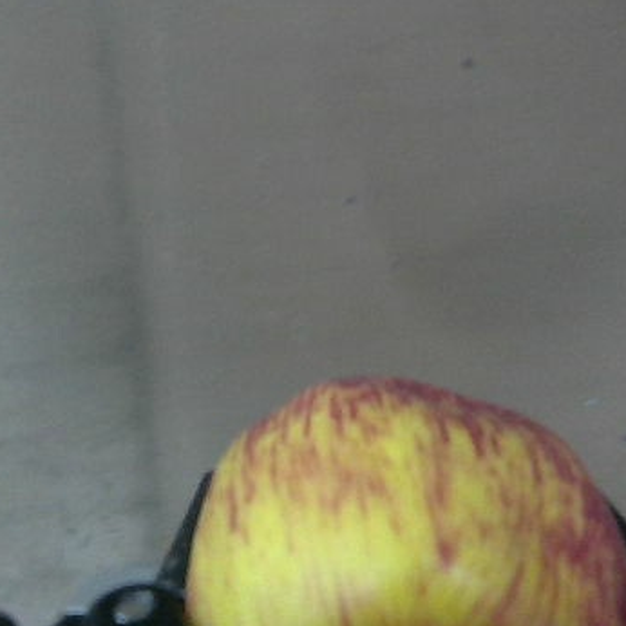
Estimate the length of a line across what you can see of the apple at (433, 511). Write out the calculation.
Physical size ≈ 6.0 cm
Opposite edges: (201, 511), (610, 511)
Size in pixels = 610 − 201 = 409 px
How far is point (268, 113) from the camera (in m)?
0.228
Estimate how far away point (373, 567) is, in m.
0.106
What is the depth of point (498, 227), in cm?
22.8
